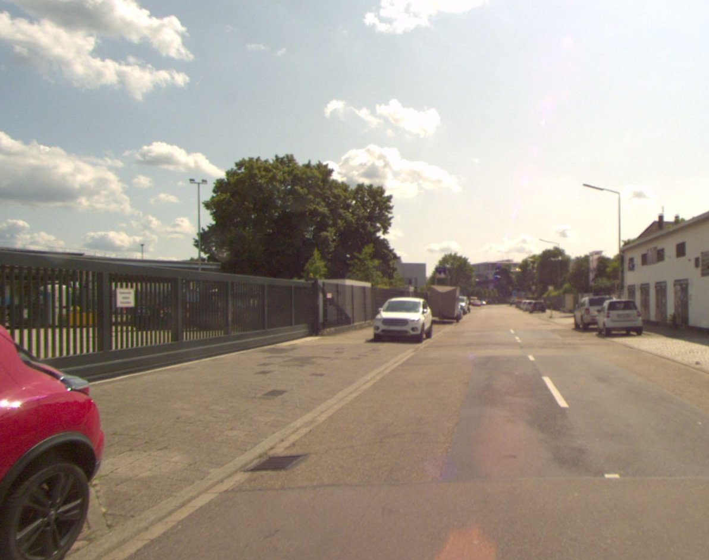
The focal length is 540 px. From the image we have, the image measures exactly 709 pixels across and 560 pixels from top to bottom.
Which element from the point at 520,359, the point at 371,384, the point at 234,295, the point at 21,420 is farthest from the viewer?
the point at 234,295

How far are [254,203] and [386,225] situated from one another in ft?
38.0

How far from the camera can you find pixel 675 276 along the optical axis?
22.5 meters

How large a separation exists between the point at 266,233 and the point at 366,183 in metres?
11.7

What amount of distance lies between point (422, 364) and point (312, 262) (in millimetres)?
27183

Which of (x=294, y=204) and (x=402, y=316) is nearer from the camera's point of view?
(x=402, y=316)

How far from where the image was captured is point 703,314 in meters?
19.2

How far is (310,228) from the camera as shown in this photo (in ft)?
148

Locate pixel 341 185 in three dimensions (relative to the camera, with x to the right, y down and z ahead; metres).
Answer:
(-0.57, -8.06, 48.52)

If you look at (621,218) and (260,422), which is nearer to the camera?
(260,422)

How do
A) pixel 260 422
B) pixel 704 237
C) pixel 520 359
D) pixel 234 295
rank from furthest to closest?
pixel 704 237 → pixel 234 295 → pixel 520 359 → pixel 260 422

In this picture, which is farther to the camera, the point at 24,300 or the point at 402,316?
the point at 402,316

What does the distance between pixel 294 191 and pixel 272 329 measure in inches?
1085

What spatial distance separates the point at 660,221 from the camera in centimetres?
6161

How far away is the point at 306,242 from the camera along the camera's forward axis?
4525 cm

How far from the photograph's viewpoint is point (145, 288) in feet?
40.1

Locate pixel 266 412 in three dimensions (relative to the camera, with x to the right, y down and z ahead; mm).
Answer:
(-1214, 1982, 8534)

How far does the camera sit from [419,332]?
19.8 meters

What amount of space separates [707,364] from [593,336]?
11442 millimetres

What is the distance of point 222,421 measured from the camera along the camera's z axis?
7.95 meters

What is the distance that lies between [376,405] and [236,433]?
252 centimetres

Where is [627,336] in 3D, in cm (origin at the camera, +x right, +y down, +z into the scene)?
(1205, 250, 2191)

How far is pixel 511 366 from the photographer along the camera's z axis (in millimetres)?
12987
